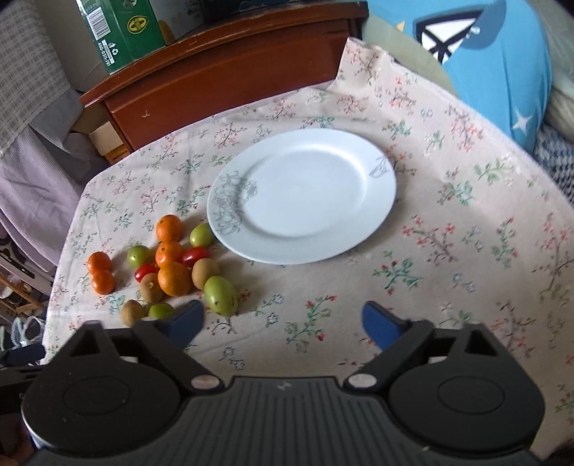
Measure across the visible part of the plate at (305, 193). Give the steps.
Real span ≈ 20.3 cm
Edges: (207, 219), (395, 174)
Apparent span = √((395 - 207)² + (219 - 174)²) = 193 px
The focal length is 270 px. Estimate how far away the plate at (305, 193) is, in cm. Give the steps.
Distance = focal length · real span / apparent span = 270 · 20.3 / 193 = 28.4 cm
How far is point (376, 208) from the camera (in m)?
0.240
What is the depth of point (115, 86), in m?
0.312
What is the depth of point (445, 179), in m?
0.253
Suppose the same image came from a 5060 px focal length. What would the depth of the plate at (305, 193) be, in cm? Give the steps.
Distance = focal length · real span / apparent span = 5060 · 20.3 / 193 = 532.2 cm
